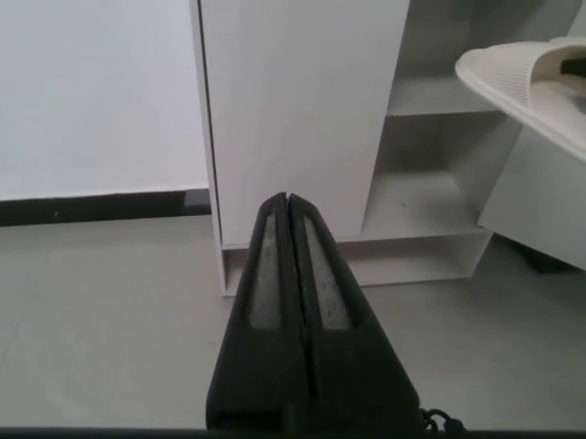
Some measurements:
What's the distance to the floor at pixel (49, 329) from the camera position (cm)? -> 72.5
the depth at the surface at (581, 244) (cm)? -> 72.8
Judging by depth only, is the surface at (493, 29) nearer to the viewer than the surface at (347, 132)? -> No
i need the depth for the surface at (469, 156)
Use cm. -> 81.8
How far is the surface at (94, 387) from me, looking through this camera (cm)? -> 65.5
What's the distance to the surface at (159, 316) from the camera position (cm)? -> 77.2
How far does the floor at pixel (49, 329) sit from the surface at (469, 156) (cm)? -> 89.1
Camera-to-surface at (575, 216) range (cm)? -> 70.6
